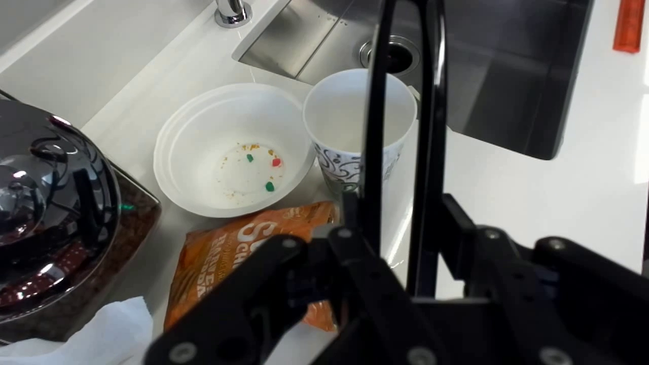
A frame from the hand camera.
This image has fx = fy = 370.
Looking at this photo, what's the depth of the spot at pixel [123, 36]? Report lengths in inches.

17.8

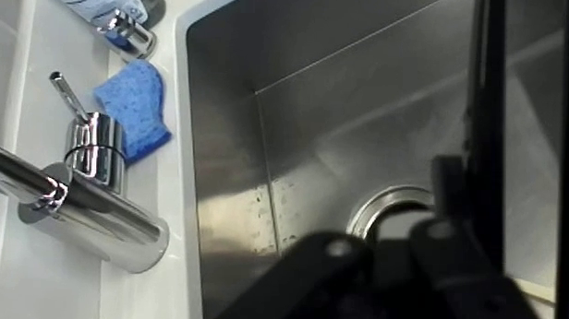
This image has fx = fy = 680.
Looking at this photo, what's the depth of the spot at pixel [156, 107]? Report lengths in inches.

28.0

